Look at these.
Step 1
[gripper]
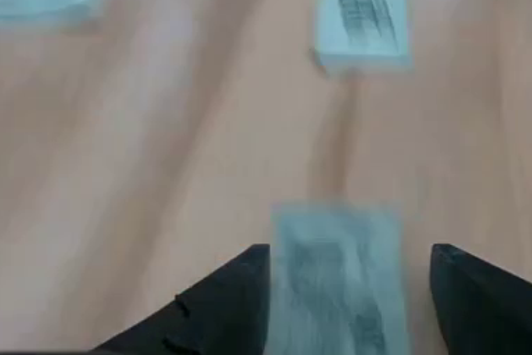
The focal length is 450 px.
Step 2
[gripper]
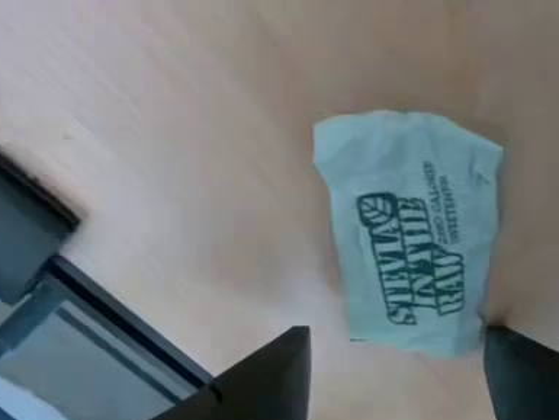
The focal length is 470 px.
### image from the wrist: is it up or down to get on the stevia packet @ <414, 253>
Up

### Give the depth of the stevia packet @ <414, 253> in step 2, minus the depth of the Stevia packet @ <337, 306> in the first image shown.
-22 mm

